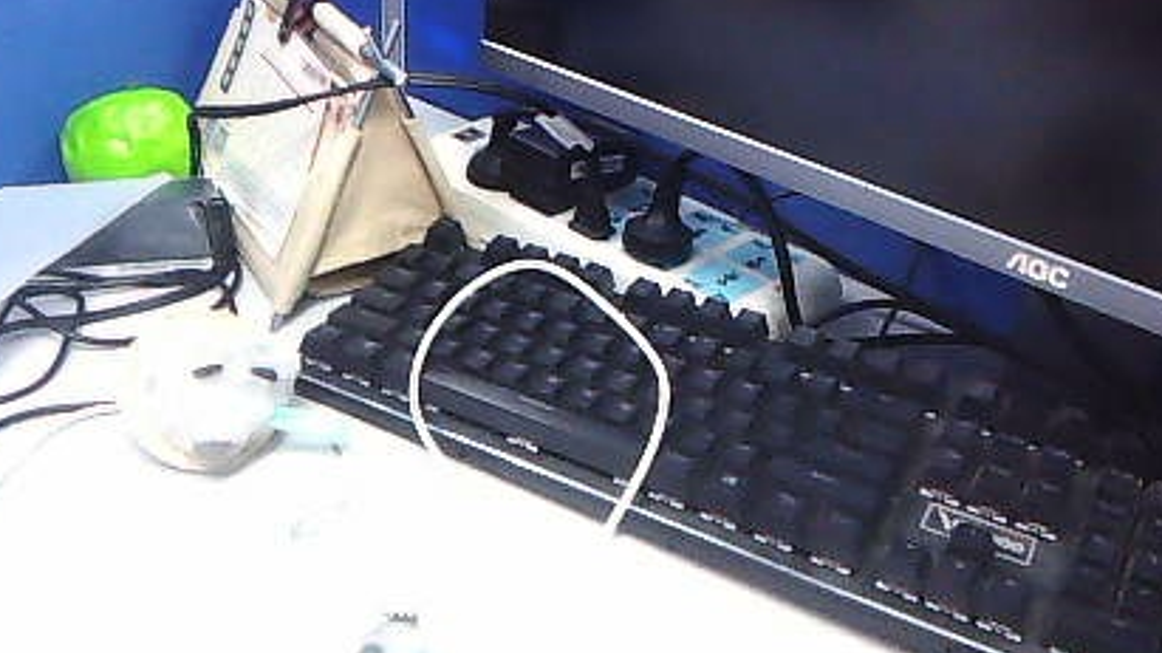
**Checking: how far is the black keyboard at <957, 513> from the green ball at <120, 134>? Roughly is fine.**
about 49 centimeters

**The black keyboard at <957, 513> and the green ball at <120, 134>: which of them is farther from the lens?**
the green ball

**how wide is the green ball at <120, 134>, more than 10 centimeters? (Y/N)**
N

